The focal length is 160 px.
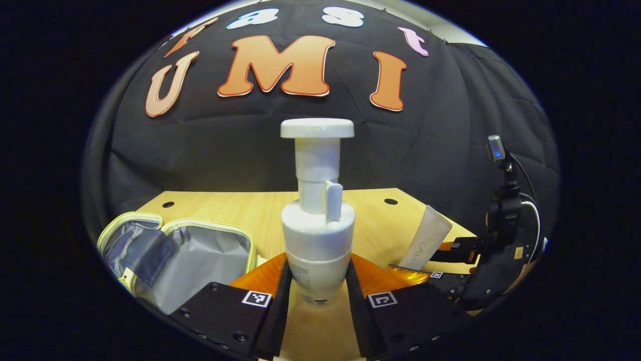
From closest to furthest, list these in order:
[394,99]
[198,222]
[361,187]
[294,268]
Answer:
1. [294,268]
2. [198,222]
3. [394,99]
4. [361,187]

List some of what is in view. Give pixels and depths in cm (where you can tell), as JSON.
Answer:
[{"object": "white pump bottle", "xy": [317, 235], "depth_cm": 7.9}, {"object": "tube", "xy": [425, 238]}]

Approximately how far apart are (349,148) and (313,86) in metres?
0.29

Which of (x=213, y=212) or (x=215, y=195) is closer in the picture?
(x=213, y=212)

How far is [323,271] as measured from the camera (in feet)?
0.30

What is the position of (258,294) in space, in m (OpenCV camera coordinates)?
(-0.035, 0.070, 0.064)

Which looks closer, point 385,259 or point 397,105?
point 385,259

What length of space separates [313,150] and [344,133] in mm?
18

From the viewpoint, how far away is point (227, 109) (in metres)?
0.43

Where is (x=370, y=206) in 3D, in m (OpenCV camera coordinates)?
(0.182, 0.092, 0.560)

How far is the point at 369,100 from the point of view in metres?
0.50

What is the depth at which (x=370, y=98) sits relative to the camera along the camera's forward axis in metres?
0.50

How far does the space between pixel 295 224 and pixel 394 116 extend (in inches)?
25.78

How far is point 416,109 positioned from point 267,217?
2.496 ft

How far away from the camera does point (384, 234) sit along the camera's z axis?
0.40 m

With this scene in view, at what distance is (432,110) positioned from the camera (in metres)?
0.54

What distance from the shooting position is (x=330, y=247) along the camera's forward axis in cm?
8.4

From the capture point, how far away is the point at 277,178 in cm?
60.9
